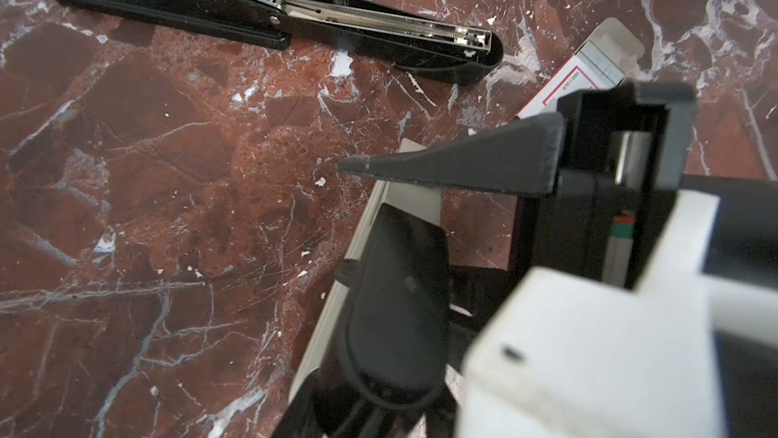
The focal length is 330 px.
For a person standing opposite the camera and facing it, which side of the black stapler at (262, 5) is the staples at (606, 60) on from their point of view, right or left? left
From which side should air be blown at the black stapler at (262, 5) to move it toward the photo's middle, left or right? left
